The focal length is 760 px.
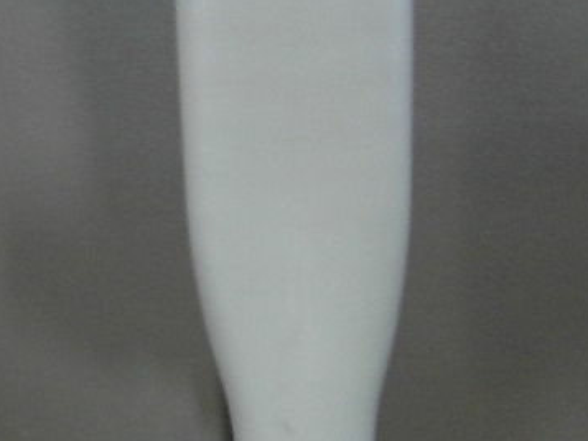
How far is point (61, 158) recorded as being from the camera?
0.737 feet

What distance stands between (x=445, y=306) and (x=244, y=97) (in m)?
0.110

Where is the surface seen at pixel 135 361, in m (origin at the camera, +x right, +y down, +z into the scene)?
(-0.048, 0.043, 0.228)

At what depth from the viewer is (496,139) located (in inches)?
8.86

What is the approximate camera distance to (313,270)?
14.8cm

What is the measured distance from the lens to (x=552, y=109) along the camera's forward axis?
22.5 centimetres

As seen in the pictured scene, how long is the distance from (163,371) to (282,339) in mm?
89

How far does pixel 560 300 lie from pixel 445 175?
4.9 centimetres

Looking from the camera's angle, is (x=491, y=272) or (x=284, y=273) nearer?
(x=284, y=273)

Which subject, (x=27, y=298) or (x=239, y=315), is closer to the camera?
(x=239, y=315)

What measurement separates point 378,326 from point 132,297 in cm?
9.8

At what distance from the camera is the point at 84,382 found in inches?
8.98

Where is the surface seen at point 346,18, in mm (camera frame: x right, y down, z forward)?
(10, -38, 145)

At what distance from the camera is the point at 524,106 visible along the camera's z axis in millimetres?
225

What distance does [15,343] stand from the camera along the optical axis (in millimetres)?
227

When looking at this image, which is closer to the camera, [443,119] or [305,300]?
[305,300]

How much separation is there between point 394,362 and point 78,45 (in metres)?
0.133

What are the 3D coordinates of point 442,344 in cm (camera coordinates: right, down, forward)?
(4.3, 3.7, 22.8)

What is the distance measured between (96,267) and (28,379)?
0.134 ft

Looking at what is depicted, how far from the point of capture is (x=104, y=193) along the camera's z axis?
0.739 ft

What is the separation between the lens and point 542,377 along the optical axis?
0.229 metres
